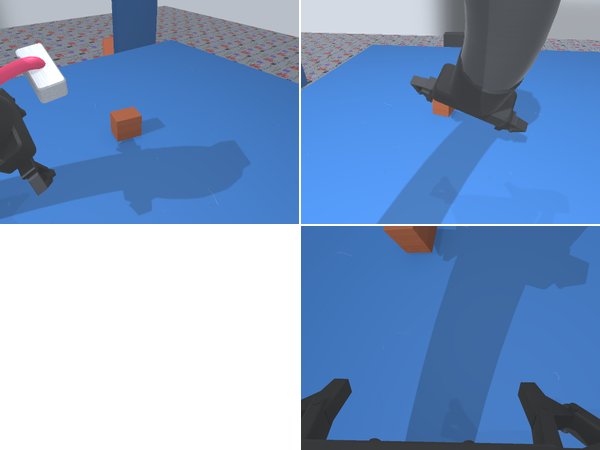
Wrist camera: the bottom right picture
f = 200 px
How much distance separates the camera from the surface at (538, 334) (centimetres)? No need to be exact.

21

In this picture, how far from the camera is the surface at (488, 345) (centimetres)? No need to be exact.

23

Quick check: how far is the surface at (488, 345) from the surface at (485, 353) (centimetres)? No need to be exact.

1

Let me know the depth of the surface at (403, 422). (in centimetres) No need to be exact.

26

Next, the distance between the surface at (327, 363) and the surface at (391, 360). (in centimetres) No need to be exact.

12

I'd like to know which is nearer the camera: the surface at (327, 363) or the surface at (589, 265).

surface at (589, 265)

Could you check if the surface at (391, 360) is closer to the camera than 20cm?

no

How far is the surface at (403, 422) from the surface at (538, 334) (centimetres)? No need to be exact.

20

